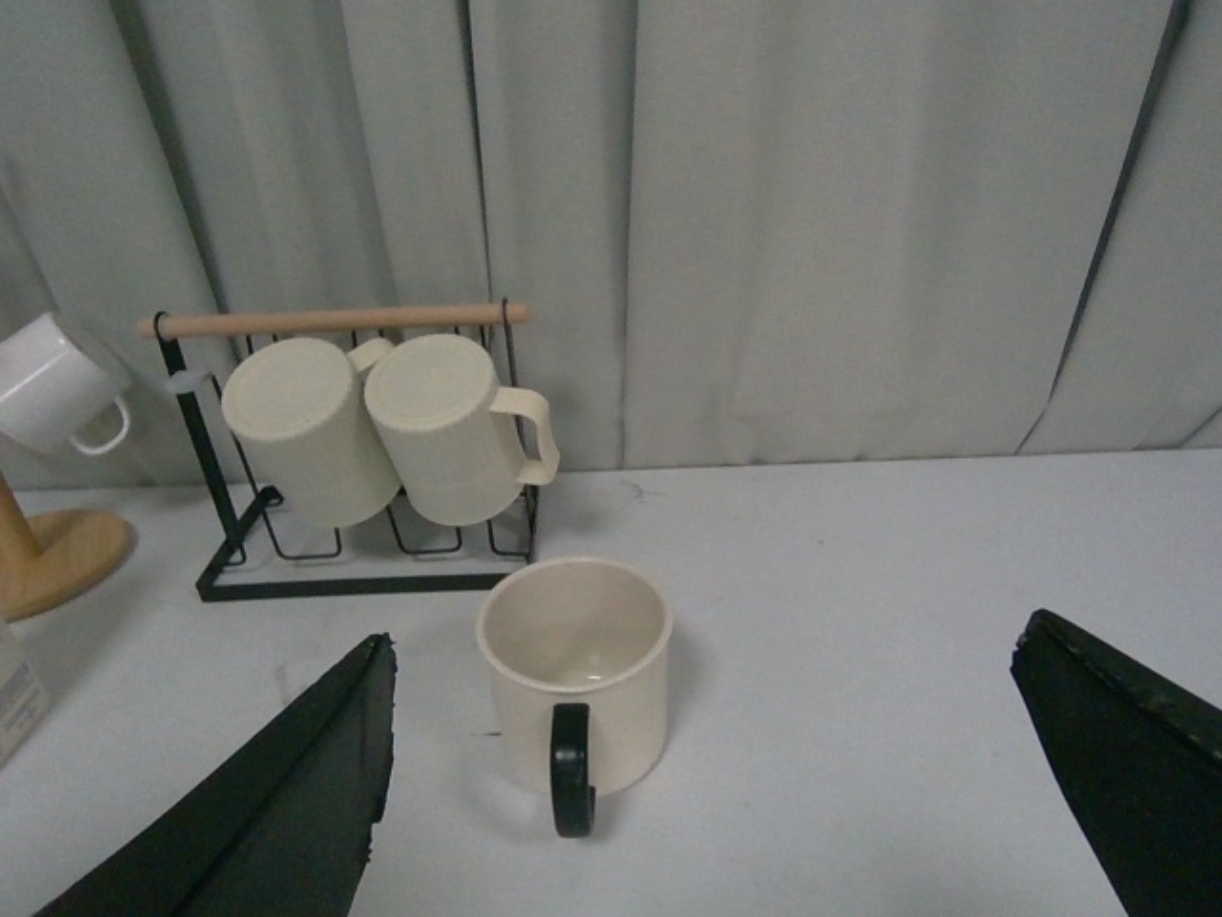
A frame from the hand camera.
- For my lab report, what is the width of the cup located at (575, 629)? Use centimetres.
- 7.9 centimetres
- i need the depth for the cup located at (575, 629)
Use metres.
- 0.421 metres
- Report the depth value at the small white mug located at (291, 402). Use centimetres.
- 40.5 centimetres
